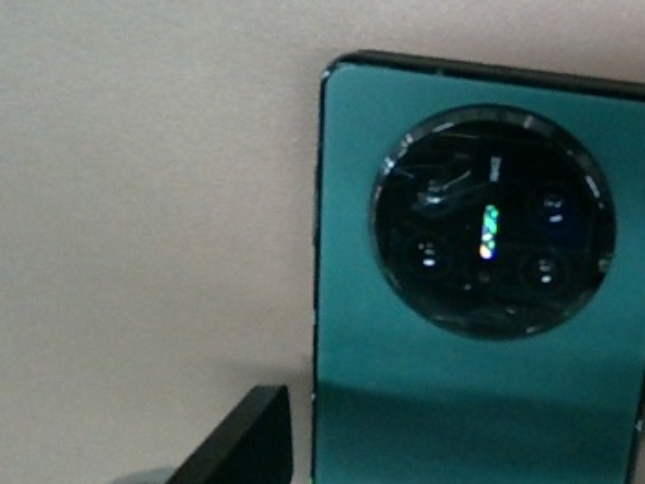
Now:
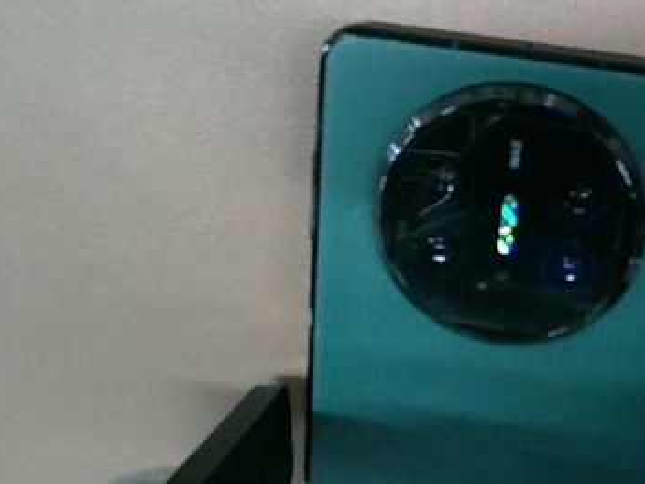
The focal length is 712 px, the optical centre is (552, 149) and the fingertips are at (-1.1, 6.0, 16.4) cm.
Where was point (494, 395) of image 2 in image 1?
[479, 384]
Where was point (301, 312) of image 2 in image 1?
[307, 310]
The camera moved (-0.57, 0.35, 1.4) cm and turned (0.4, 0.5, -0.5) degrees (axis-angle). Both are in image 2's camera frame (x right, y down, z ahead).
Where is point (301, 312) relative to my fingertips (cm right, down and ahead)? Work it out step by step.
Match in image 1: (307, 310)
Lens distortion: small
With the camera's turn undone = (307, 310) rotated by (-0.4, -0.5, 0.5) degrees = (298, 314)
Parallax in x = 298 − 301 = -3 px, too small to triangulate
Depth by eye ≈ 14.4 cm
Right of the camera = (x − centre x) × depth / focal length = (301 − 552) × 14.4 / 712 = -5.1 cm
Down from the camera = (y − centre y) × depth / focal length = (312 − 149) × 14.4 / 712 = 3.3 cm
From the fingertips = (right, down, depth) − fingertips = (-5.1, 3.3, 14.4) − (-1.1, 6.0, 16.4) = (-4.0, -2.7, -2.0) cm
Would the fingertips close on that exact spot? no
